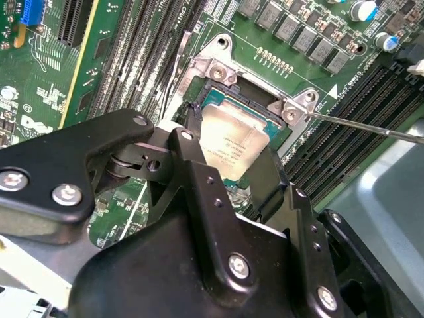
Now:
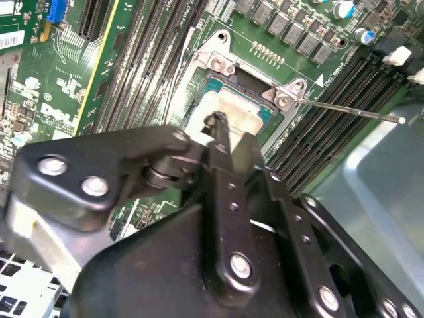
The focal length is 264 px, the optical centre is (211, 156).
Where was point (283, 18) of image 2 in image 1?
[294, 20]
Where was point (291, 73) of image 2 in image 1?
[301, 83]
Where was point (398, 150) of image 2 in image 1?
[422, 171]
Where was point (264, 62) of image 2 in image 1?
[270, 71]
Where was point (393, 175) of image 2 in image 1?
[417, 199]
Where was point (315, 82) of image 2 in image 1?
[328, 93]
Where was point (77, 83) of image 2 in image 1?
[60, 93]
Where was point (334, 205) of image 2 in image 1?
hidden
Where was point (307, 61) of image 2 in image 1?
[320, 70]
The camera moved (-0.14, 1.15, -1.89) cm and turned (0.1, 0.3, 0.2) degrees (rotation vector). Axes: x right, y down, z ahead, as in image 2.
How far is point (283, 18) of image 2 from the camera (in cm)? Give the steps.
Match in image 1: (294, 20)
Lens distortion: small
Corrected for the turn = (294, 20) rotated by (-0.1, -0.3, -0.2) degrees = (292, 21)
Shift in x = 292 - 283 = 9 px, too small to triangulate
Estimated depth: about 13.9 cm
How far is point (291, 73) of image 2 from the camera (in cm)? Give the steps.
Match in image 1: (301, 83)
Lens distortion: small
Corrected for the turn = (301, 83) rotated by (-0.1, -0.3, -0.2) degrees = (299, 83)
Shift in y = 83 - 73 = 10 px
Pixels from centre = 83 - 156 = -73 px
Depth = (focal length * move down - pixels from centre * move ahead) / shift = (264 * 1.15 - (-73) * (-1.89)) / 10 = (303.6 - 137.97) / 10 = 165.63 / 10 = 16.6 cm
